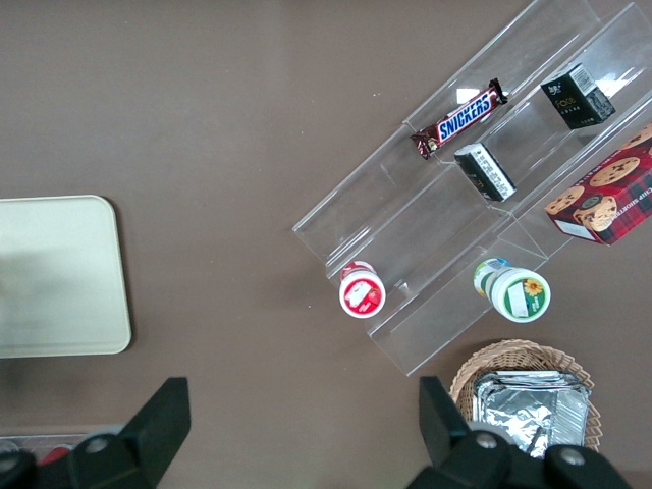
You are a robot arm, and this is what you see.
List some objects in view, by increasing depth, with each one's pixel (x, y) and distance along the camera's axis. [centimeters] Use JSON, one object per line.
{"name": "white green container", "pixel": [521, 294], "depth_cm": 37.8}
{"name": "chocolate candy bar", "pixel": [476, 161], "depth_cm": 43.9}
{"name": "white red cup", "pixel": [362, 293], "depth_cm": 44.7}
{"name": "chocolate candy bar", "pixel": [428, 140], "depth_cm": 51.9}
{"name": "clear plastic tray", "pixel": [425, 230], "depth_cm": 62.8}
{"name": "wicker basket", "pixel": [506, 355], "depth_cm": 64.1}

